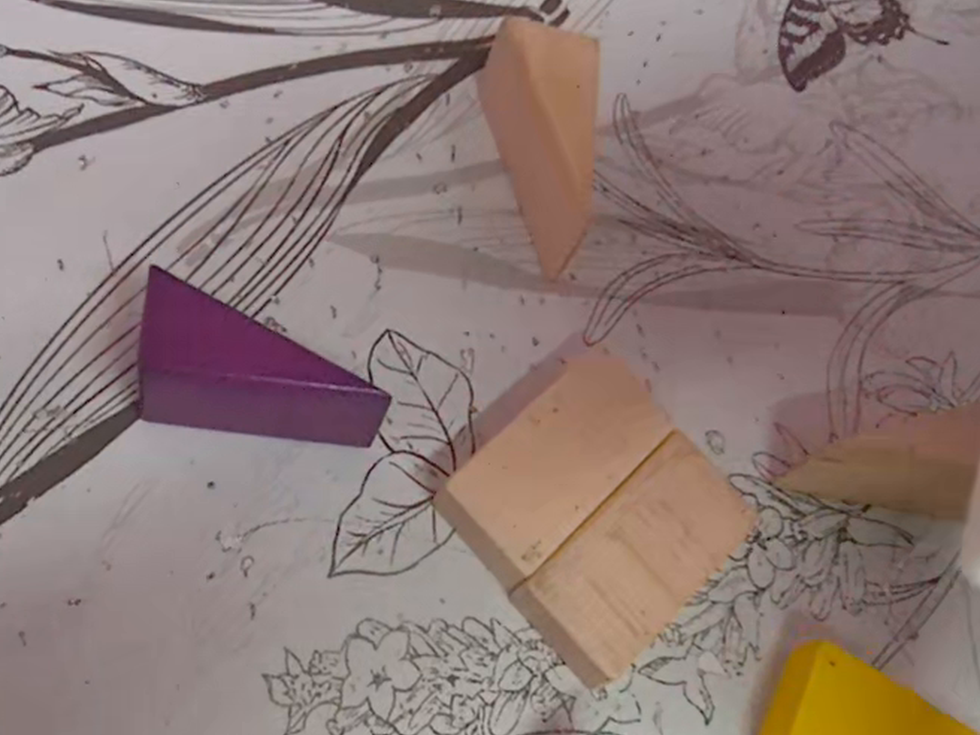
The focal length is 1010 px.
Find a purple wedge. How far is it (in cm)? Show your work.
Position in the image: (244, 369)
Edges: (139, 336), (339, 446)
Size in pixels = sqrt((339 - 139)**2 + (446 - 336)**2) = 228 px
Physical size ~ 5.6 cm
Depth = focal length * physical size / size in pixels = 1010 * 5.6 / 228 = 24.8 cm
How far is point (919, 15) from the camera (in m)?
0.347
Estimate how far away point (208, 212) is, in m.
0.276
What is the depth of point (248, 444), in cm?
25.4
